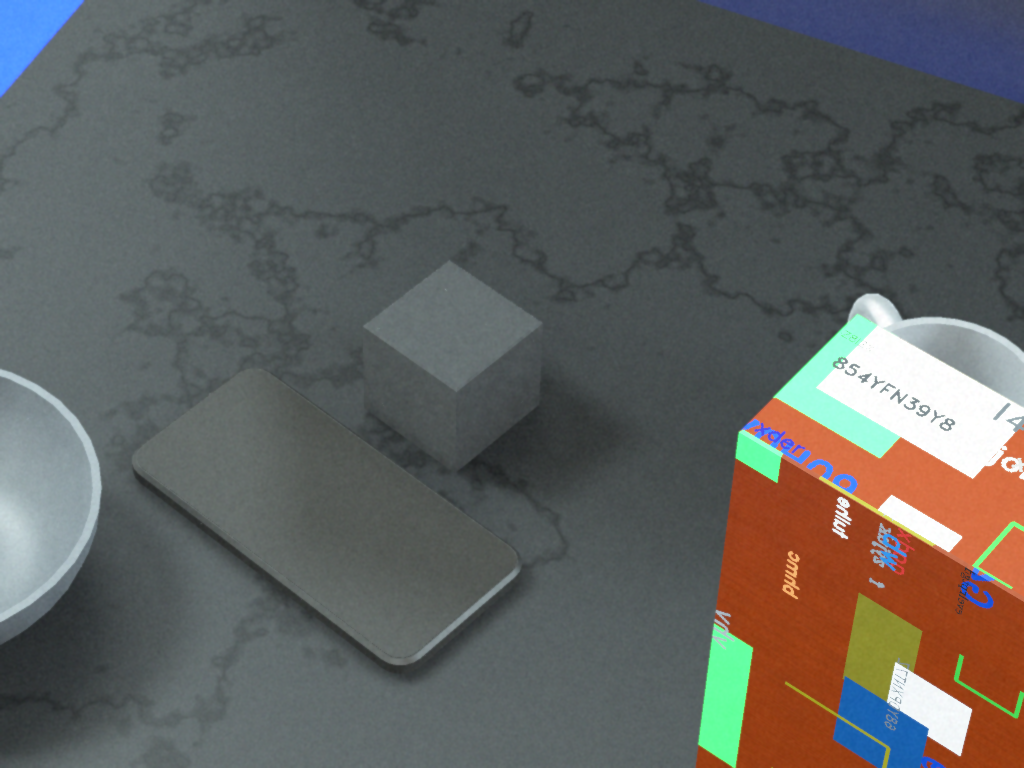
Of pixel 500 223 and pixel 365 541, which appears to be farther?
pixel 500 223

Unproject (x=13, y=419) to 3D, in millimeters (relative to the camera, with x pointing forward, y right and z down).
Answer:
(1067, -183, 13)

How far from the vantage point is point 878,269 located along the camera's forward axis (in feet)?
3.840

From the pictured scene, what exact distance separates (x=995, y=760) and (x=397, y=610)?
32.5 centimetres

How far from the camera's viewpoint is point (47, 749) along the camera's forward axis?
1005 mm

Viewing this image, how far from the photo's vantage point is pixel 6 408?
106.7cm

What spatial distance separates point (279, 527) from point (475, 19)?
0.985 feet

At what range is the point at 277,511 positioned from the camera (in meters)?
1.068

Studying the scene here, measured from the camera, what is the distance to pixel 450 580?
1048 mm

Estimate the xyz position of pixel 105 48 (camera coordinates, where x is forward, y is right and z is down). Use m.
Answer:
(1.246, -0.174, -0.144)

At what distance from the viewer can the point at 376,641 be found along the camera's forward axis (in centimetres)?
102.9

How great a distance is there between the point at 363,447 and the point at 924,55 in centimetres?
36.6

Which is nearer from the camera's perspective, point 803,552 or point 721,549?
point 803,552

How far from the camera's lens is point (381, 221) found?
1181mm

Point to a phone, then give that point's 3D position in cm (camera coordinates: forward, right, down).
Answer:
[328,519], at (106.6, -6.7, 5.0)

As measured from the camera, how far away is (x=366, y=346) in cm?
108.5

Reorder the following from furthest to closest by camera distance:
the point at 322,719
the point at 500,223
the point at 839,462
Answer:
the point at 500,223
the point at 322,719
the point at 839,462

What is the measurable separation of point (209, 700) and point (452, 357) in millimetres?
155
